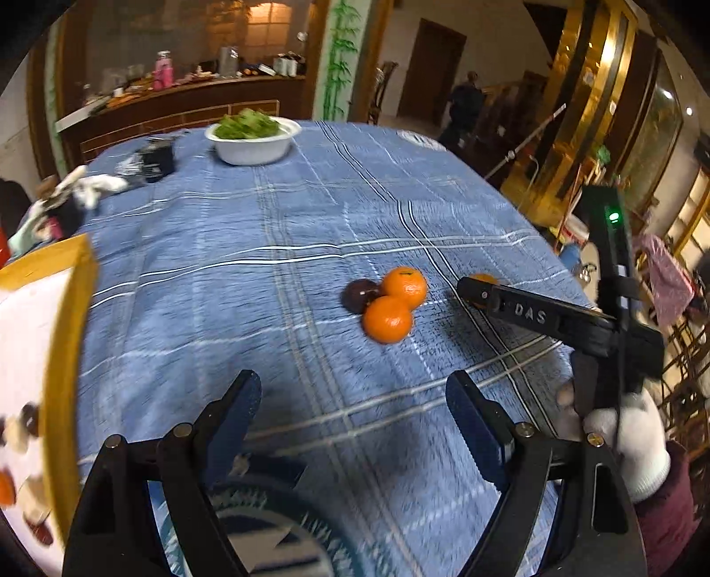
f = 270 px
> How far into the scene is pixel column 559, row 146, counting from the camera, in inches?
Somewhere near 51.0 inches.
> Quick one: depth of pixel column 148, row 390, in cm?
Around 13.5 centimeters.
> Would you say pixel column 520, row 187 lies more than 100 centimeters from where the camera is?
yep
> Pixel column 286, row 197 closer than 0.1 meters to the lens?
nope
